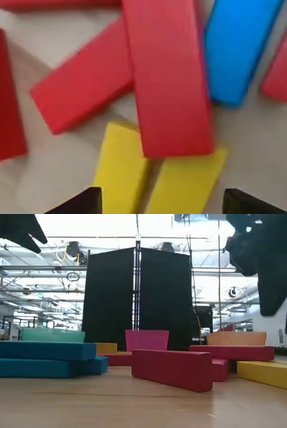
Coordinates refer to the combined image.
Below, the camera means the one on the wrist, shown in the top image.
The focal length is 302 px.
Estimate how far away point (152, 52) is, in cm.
12.0
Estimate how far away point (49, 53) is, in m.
0.168
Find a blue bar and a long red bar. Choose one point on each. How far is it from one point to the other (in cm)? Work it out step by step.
Blue bar: pixel (243, 37), depth ~ 11.8 cm
Long red bar: pixel (164, 66), depth ~ 11.9 cm
Gap in the image plane ~ 3.3 cm
Depth gap = 11.9 - 11.8 = 0.1 cm
Total distance = sqrt(gap in the image plane**2 + depth gap**2) = sqrt(3.3**2 + 0.1**2) = 3.3 cm
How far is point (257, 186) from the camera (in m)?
0.142
